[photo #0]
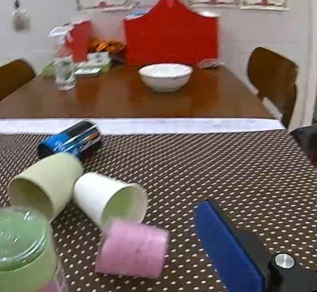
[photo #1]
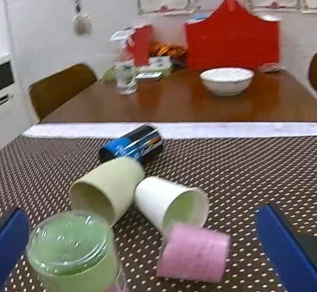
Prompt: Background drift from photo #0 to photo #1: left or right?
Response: Right

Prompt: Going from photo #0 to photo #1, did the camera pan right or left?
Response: Left

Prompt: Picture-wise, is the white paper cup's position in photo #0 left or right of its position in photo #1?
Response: Left

